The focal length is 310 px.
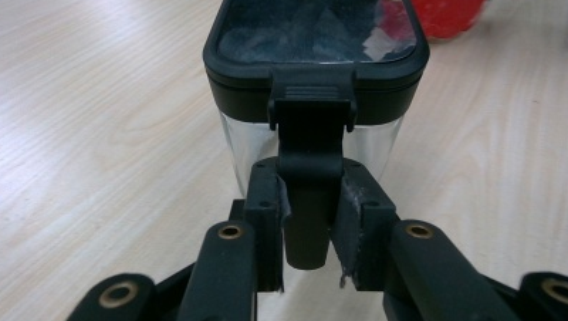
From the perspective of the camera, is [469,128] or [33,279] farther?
[469,128]

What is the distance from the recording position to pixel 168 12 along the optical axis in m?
0.31

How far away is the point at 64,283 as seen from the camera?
141 millimetres

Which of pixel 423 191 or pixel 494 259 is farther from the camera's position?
pixel 423 191

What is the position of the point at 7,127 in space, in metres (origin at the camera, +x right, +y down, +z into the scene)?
(-0.190, -0.023, 0.209)

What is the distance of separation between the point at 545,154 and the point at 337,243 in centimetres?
17.4

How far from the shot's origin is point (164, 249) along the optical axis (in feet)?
0.50

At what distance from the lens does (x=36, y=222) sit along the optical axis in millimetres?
162

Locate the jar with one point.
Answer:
[314,68]

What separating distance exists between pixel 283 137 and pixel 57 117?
0.21 metres

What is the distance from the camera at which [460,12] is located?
225mm

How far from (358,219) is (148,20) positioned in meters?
0.32

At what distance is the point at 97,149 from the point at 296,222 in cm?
16.1

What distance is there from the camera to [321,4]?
101 millimetres

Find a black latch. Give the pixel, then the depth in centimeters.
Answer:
(311, 161), 8.1 centimeters

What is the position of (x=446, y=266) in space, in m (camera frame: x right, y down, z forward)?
(0.031, 0.020, 0.059)

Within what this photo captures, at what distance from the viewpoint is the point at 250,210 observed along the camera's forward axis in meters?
0.07

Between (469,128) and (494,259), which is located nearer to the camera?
(494,259)

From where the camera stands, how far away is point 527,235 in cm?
15.2
